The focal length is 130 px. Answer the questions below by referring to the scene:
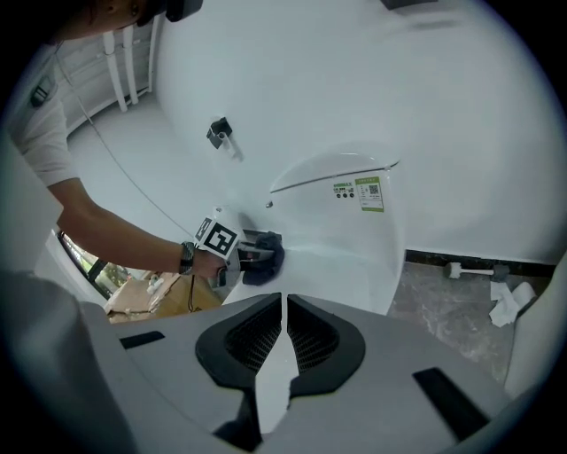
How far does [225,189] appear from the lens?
132.1cm

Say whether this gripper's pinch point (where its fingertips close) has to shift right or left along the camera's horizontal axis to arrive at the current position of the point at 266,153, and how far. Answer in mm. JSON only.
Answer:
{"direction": "left", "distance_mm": 101}

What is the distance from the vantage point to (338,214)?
1.014 ft

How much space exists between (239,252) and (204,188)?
1.641 m

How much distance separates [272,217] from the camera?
3.704 ft

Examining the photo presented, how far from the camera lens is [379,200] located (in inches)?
8.52

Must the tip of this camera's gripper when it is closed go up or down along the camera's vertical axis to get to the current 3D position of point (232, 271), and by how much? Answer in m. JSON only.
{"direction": "down", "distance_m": 0.048}

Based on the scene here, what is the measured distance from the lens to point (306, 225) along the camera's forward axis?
15.96 inches

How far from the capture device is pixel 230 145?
0.760m

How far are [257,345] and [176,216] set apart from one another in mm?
1838

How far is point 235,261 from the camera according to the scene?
282 millimetres

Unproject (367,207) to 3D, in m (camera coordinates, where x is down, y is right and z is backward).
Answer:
(-0.042, 0.168, -0.246)

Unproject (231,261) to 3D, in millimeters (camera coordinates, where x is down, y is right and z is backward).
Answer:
(73, -117, -277)

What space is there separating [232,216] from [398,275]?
1.254 m

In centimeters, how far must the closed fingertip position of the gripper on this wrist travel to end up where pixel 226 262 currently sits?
20.6

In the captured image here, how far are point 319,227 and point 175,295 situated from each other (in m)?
0.828

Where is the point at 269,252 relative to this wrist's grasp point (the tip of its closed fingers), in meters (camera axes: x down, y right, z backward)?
(0.012, -0.033, -0.239)

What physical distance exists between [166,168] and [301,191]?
180.3 centimetres

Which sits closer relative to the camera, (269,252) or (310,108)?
(269,252)

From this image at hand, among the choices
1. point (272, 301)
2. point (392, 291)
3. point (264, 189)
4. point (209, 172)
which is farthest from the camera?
point (209, 172)

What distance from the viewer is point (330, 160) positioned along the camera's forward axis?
9.89 inches

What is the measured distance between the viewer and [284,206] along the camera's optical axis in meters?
0.422

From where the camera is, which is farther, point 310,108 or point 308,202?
point 310,108

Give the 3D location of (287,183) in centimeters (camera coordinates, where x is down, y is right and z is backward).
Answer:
(-12.5, 0.7, -36.3)

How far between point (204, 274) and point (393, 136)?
656mm

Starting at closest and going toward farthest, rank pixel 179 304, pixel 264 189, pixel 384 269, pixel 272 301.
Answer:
1. pixel 272 301
2. pixel 384 269
3. pixel 179 304
4. pixel 264 189

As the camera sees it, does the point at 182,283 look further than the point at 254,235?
No
